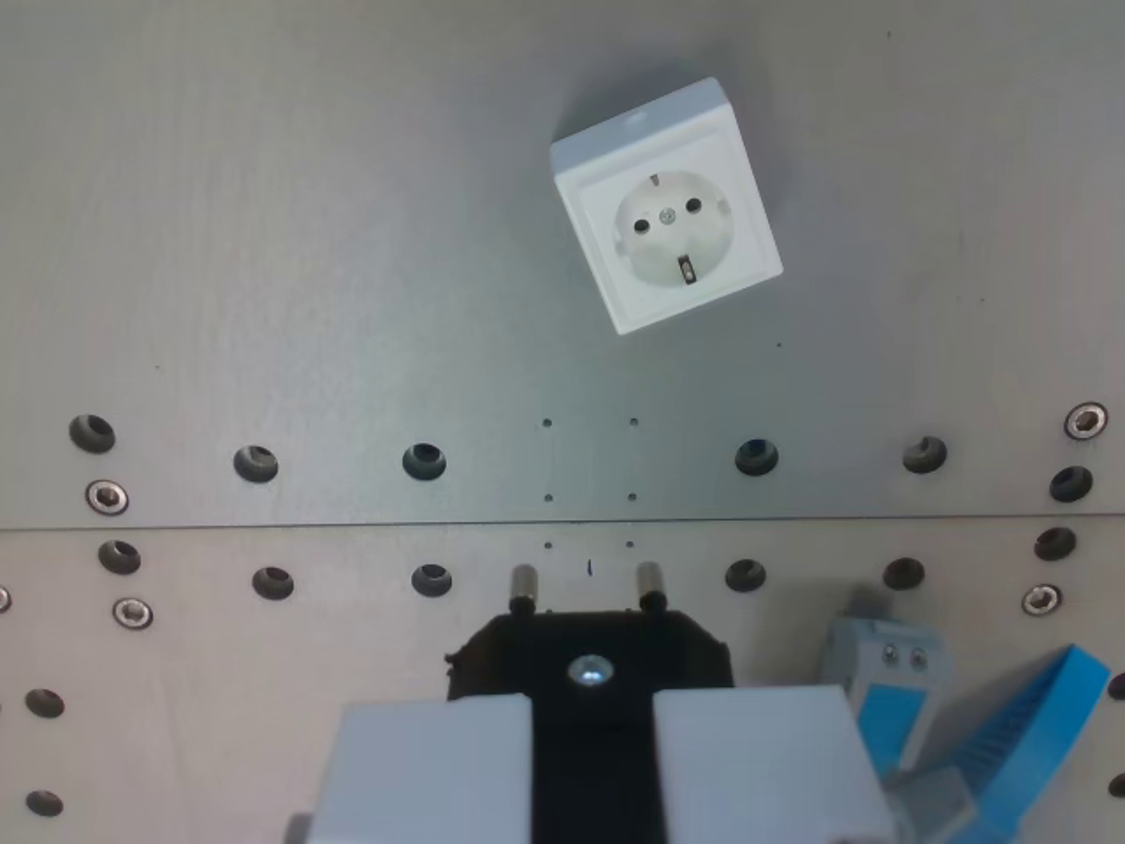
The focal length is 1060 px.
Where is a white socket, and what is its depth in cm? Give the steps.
Position in the image: (658, 189)
Edge pixels: (630, 113), (706, 301)
Size in the image = sqrt((706 - 630)**2 + (301 - 113)**2) = 203 px
Physical size ~ 7.0 cm
Distance from the camera = focal length * physical size / size in the image = 1060 * 7.0 / 203 = 36.6 cm
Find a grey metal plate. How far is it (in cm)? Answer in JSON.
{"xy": [287, 236], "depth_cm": 40.5}
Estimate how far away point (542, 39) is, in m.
0.374
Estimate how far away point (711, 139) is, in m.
0.343
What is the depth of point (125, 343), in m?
0.426
